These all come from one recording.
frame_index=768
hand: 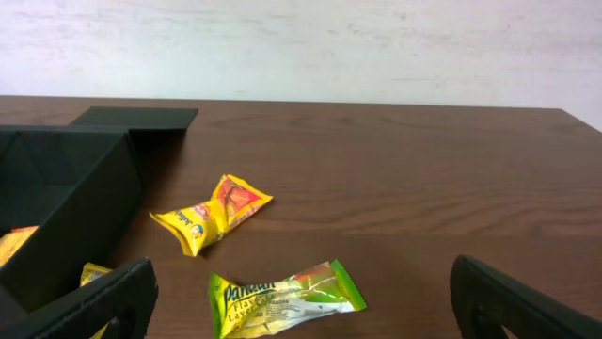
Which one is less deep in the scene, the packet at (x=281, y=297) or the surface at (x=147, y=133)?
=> The packet at (x=281, y=297).
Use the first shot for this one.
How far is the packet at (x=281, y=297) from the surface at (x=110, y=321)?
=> 18.0 cm.
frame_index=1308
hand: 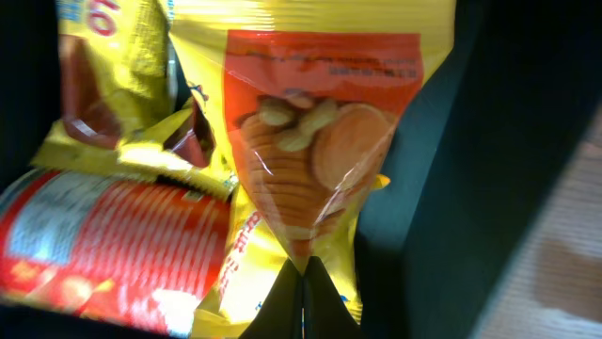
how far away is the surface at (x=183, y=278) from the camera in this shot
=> 11.8 cm.
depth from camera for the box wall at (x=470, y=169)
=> 12.9 cm.
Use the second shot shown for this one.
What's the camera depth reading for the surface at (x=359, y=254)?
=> 18.5 cm.
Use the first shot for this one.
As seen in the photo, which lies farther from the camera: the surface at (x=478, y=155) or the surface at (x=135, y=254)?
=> The surface at (x=478, y=155).
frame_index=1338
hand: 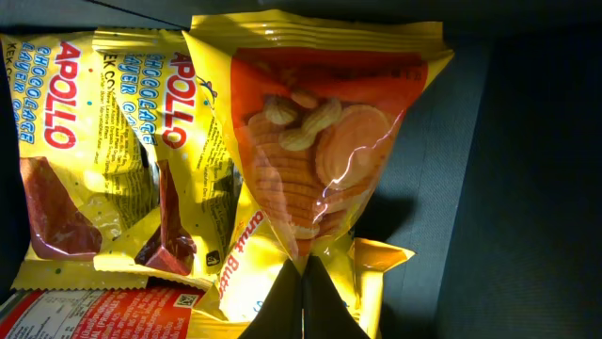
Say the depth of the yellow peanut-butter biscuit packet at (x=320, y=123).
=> 7.2 cm.
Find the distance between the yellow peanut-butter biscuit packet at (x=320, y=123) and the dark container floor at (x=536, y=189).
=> 7.2 cm.
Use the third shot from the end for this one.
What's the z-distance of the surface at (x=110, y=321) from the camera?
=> 8.0 cm.
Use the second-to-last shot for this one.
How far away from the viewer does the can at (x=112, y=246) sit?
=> 12.0 cm.
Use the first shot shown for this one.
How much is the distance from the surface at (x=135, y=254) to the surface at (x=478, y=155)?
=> 47.3 cm.
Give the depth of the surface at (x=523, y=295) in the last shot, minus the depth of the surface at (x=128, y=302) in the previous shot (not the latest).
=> -2.6 cm.
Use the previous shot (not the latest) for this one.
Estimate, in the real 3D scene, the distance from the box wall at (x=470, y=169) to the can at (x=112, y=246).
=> 15.0 cm.
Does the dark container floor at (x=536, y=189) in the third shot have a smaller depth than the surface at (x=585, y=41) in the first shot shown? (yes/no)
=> Yes.
